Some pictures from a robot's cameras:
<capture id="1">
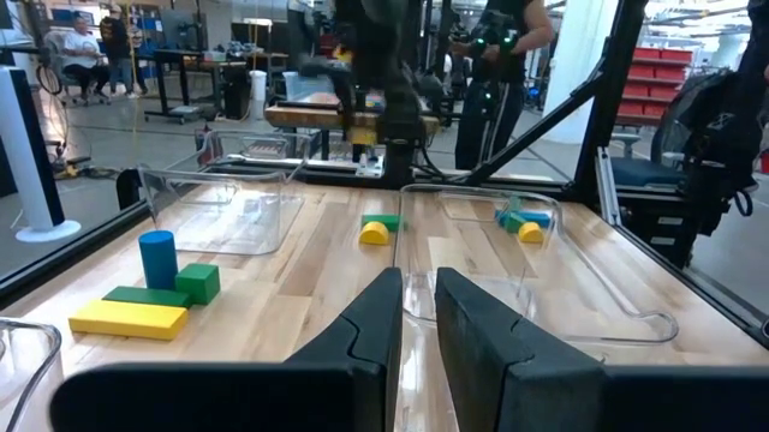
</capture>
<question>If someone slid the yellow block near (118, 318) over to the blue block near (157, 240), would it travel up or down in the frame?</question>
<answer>Up.</answer>
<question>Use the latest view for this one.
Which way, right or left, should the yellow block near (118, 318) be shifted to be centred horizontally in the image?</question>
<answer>Right.</answer>
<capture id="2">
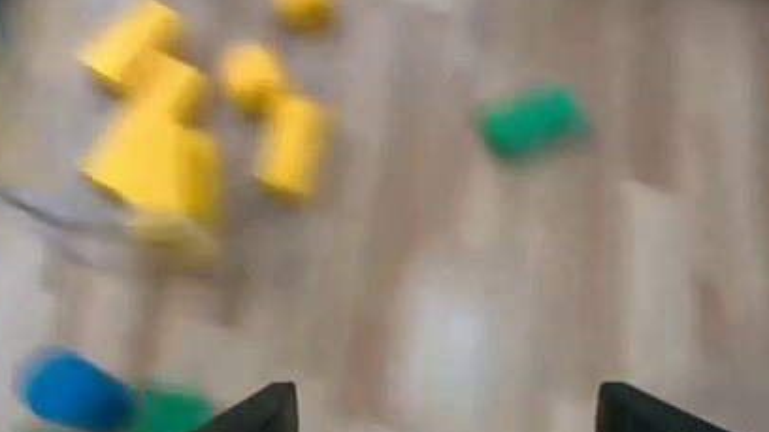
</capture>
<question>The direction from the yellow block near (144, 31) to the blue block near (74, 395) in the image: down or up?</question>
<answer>Down.</answer>
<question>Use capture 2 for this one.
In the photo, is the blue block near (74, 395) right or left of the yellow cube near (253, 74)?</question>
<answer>Left.</answer>
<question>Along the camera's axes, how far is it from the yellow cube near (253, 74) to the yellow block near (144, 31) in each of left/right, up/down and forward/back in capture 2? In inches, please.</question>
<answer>Left by 2.6 inches / up by 1.1 inches / forward by 0.1 inches.</answer>
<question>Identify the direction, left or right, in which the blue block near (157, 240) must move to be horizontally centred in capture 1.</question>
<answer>Right.</answer>
